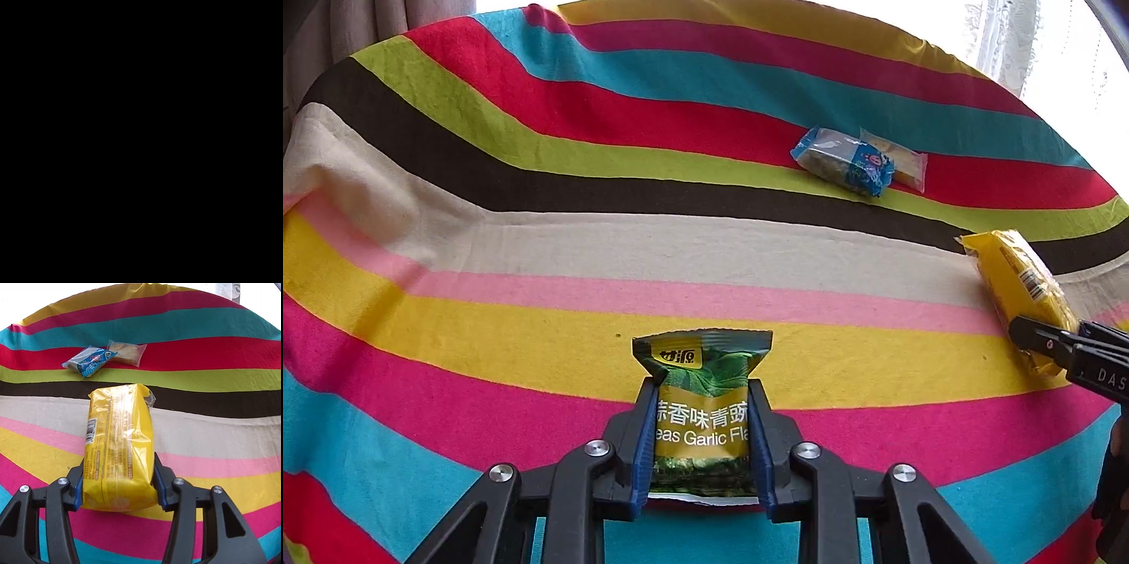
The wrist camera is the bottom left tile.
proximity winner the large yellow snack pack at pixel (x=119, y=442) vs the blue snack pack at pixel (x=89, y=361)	large yellow snack pack
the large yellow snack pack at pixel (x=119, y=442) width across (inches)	1.9
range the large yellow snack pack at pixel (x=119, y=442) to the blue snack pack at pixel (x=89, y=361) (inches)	7.3
